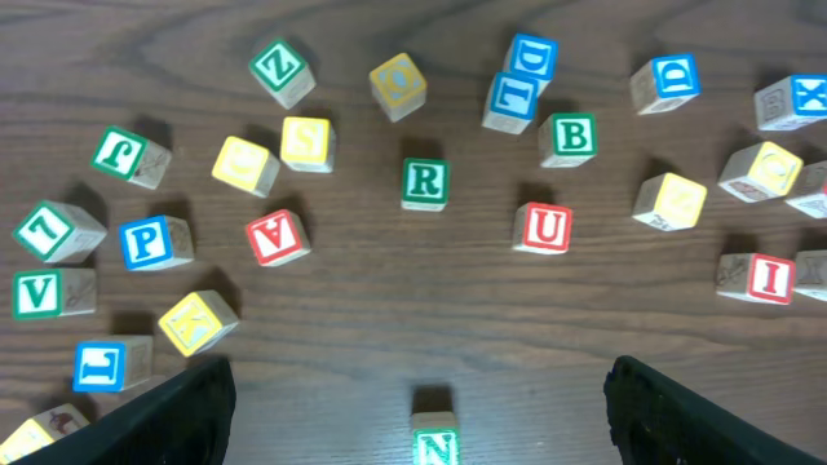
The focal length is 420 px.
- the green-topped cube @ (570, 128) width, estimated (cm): 3.8
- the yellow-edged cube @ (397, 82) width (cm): 3.5
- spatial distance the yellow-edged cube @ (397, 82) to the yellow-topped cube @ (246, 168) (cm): 11.6
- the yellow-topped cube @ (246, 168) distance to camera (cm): 27.5
